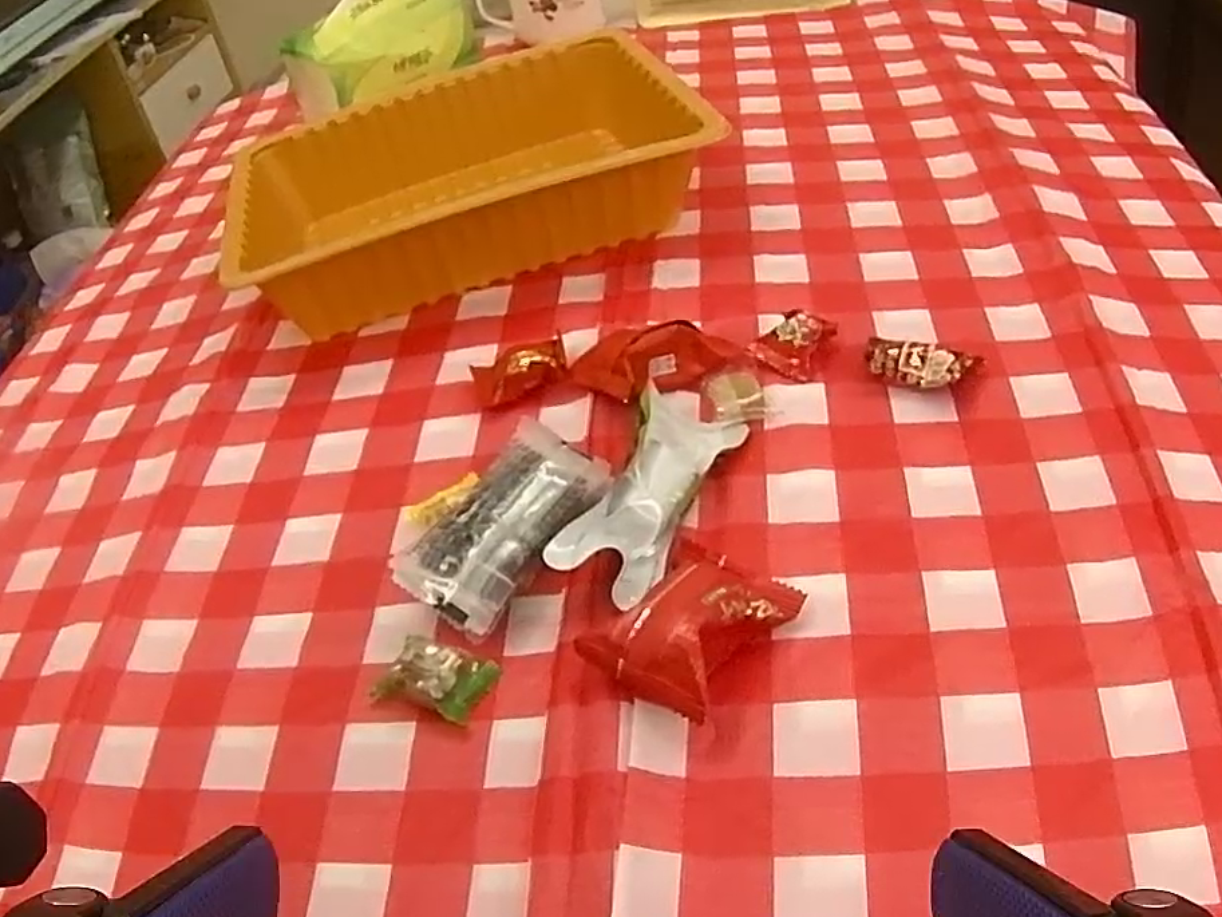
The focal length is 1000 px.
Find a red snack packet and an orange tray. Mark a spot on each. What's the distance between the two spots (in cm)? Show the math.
Red snack packet: at (663, 652), depth ~ 32.1 cm
Orange tray: at (566, 121), depth ~ 62.8 cm
Gap across the image ~ 34.4 cm
Depth gap = 62.8 - 32.1 = 30.7 cm
Straight-line distance = sqrt(gap across the image**2 + depth gap**2) = sqrt(34.4**2 + 30.7**2) = 46.1 cm
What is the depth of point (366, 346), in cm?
51.9
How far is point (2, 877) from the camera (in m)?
0.154
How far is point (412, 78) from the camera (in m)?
0.711
